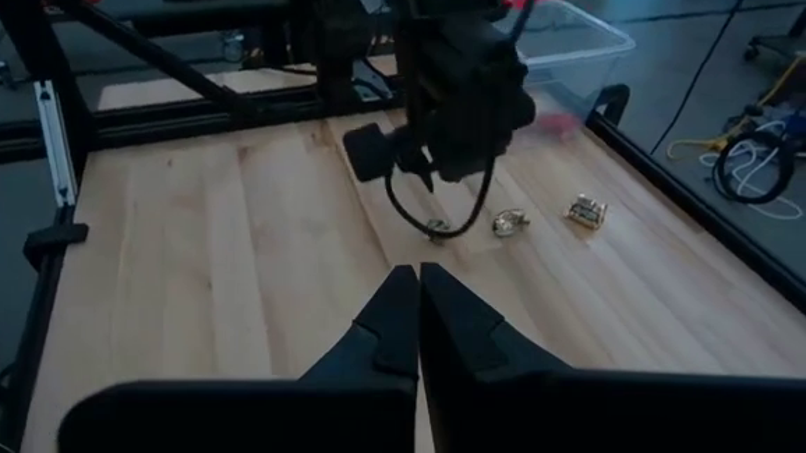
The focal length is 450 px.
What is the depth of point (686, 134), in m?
2.251
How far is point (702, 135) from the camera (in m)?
2.243
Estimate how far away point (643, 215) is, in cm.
55.8
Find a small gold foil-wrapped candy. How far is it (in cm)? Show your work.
Pixel: (586, 213)
Edges: (572, 206), (604, 218)
Apparent span = √((604 - 572)² + (218 - 206)²) = 34 px
Real span ≈ 3.8 cm
Depth = focal length × real span / apparent span = 450 × 3.8 / 34 = 50.3 cm
